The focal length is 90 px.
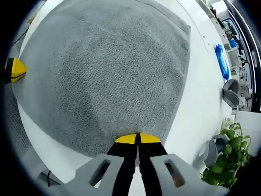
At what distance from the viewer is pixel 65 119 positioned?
0.278ft

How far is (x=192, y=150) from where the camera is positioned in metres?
0.18

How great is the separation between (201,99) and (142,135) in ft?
0.58

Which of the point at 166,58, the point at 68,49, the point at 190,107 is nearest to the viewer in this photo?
the point at 68,49

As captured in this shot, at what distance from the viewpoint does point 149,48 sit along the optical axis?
11.5 centimetres

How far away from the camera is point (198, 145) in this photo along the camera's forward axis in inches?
7.39

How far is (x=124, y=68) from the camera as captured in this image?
10.7 cm

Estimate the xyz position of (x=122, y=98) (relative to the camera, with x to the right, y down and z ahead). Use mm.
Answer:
(-16, 4, 107)

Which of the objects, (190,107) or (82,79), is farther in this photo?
(190,107)

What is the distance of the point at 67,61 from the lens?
0.08 metres

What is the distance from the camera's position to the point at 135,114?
4.42 inches

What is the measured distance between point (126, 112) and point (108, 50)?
0.09 meters

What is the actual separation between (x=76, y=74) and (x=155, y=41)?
0.12 metres

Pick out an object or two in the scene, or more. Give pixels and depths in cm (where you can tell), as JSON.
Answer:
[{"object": "green plant", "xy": [224, 163]}, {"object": "towel", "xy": [110, 73], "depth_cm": 10.2}, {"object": "grey holder", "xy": [231, 91]}]

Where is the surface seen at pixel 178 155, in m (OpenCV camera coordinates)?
(0.106, 0.148, 0.155)

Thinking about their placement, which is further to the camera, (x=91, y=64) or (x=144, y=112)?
(x=144, y=112)

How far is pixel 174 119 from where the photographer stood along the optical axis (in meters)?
0.14

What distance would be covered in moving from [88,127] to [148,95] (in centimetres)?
9.2
